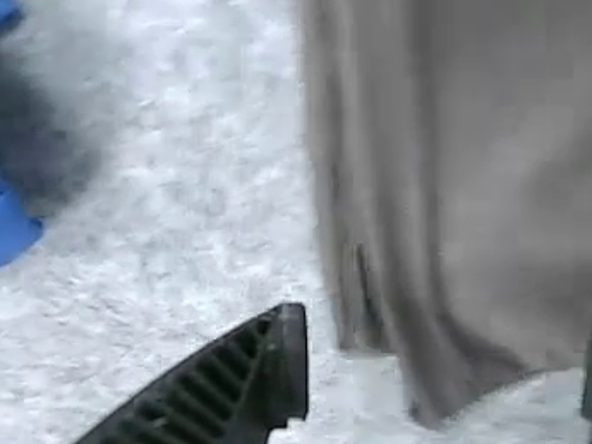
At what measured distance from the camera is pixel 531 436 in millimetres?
226

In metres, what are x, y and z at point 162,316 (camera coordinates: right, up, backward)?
(-0.035, -0.025, -0.211)

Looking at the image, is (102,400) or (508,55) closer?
(508,55)

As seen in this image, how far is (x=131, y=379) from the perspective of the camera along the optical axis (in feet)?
0.72

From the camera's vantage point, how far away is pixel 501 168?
0.617 ft

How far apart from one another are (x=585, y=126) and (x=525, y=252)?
0.119 ft

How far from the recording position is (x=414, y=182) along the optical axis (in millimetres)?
191

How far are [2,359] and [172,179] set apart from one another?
0.07 m

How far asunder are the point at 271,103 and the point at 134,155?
0.118 ft

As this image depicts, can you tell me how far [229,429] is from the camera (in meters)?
0.10

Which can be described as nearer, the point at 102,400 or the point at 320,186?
the point at 320,186

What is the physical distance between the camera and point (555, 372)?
214 mm

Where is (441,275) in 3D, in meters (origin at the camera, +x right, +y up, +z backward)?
(0.038, -0.014, -0.202)

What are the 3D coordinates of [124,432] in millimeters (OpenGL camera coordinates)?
(-21, -25, -97)

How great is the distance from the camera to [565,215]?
7.59 inches

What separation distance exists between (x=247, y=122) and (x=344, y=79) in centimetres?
2.5

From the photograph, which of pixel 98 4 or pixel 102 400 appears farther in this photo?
pixel 102 400

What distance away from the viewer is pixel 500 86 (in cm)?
17.9

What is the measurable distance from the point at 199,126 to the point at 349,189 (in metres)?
0.04

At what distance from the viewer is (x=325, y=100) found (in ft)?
0.60

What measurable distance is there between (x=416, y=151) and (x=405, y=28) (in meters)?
0.03
